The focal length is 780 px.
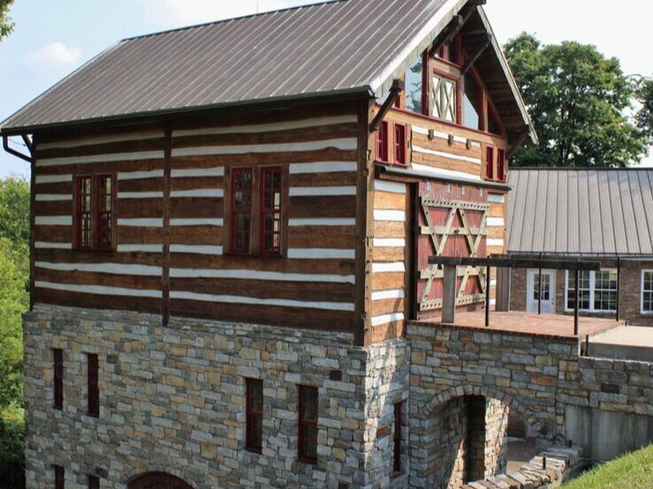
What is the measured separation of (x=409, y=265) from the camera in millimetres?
14070

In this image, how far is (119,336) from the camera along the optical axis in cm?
1652

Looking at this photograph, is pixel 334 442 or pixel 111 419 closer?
pixel 334 442

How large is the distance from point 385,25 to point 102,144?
6602 mm

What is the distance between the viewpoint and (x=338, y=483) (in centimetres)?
1319

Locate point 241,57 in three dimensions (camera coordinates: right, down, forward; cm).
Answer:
(-172, -379, 1597)

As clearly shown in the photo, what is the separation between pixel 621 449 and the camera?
12.1 meters

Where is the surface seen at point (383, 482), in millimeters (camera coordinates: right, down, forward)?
(967, 4068, 13371)

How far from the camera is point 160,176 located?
15.8m

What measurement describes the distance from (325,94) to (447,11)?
3.25 meters

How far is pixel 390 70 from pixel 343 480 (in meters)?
6.82

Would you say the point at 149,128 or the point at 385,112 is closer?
the point at 385,112

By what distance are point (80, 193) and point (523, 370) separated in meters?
10.3

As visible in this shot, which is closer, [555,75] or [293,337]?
[293,337]

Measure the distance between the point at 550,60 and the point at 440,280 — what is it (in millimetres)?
31488

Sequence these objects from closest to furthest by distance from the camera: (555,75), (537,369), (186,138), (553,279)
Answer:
1. (537,369)
2. (186,138)
3. (553,279)
4. (555,75)

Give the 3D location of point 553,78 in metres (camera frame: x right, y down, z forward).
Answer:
(12.35, -9.01, 42.40)

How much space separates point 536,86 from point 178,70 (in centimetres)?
2887

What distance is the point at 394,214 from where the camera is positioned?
13712mm

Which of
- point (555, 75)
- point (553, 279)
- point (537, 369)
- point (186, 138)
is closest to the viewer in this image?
point (537, 369)

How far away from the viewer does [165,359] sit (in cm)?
1573

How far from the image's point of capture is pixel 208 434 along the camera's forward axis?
15.0m

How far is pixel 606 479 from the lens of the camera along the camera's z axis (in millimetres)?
9913
